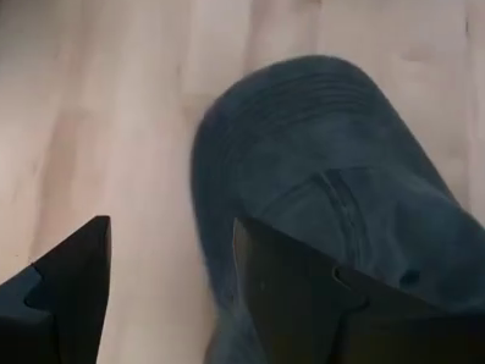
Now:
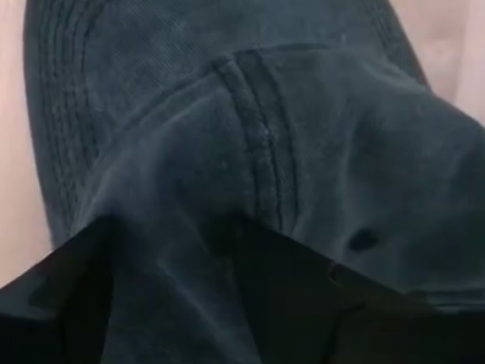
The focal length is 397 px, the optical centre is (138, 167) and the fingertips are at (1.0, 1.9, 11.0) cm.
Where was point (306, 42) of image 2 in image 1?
[363, 165]
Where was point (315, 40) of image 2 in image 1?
[368, 164]
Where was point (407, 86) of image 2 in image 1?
[421, 189]
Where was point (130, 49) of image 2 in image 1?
[265, 169]
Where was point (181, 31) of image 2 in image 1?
[294, 159]
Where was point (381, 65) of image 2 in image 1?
[408, 177]
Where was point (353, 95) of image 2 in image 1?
[391, 193]
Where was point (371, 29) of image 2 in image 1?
[403, 156]
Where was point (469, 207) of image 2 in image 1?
[467, 257]
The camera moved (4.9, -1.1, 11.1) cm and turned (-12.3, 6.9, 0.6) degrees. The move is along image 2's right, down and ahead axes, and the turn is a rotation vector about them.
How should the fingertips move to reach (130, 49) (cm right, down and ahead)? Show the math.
Same point in image 1: (265, 169)
Lens distortion: small
With the camera's turn undone = (265, 169) rotated by (12.3, -6.9, -0.6) degrees = (216, 83)
Shift in x = 216 − 130 = 86 px
Pixels from centre = 216 − 138 = 78 px
Depth = (focal length × move right − pixels from centre × move ahead) ÷ shift = (397 × 4.9 − 78 × 11.1) ÷ 86 = (1945.3 − 865.8) ÷ 86 = 1079.5 ÷ 86 = 12.6 cm
Right of the camera = (x − centre x) × depth ÷ focal length = (130 − 138) × 12.6 ÷ 397 = -0.3 cm
Down from the camera = (y − centre y) × depth ÷ focal length = (49 − 167) × 12.6 ÷ 397 = -3.7 cm
Offset = (right, down, depth) − fingertips = (-0.3, -3.7, 12.6) − (1.0, 1.9, 11.0) = (-1.3, -5.6, 1.6) cm
If I closed now, would that point be between the fingertips? no
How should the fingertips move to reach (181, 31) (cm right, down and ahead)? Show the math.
Same point in image 1: (294, 159)
Lens distortion: small
With the camera's turn undone = (294, 159) rotated by (12.3, -6.9, -0.6) degrees = (244, 73)
Shift in x = 244 − 181 = 63 px
Pixels from centre = 244 − 138 = 106 px
Depth = (focal length × move right − pixels from centre × move ahead) ÷ shift = (397 × 4.9 − 106 × 11.1) ÷ 63 = (1945.3 − 1176.6) ÷ 63 = 768.7 ÷ 63 = 12.2 cm
Right of the camera = (x − centre x) × depth ÷ focal length = (181 − 138) × 12.2 ÷ 397 = 1.3 cm
Down from the camera = (y − centre y) × depth ÷ focal length = (31 − 167) × 12.2 ÷ 397 = -4.2 cm
Offset = (right, down, depth) − fingertips = (1.3, -4.2, 12.2) − (1.0, 1.9, 11.0) = (0.3, -6.1, 1.2) cm
If I closed now, would that point be between the fingertips? no
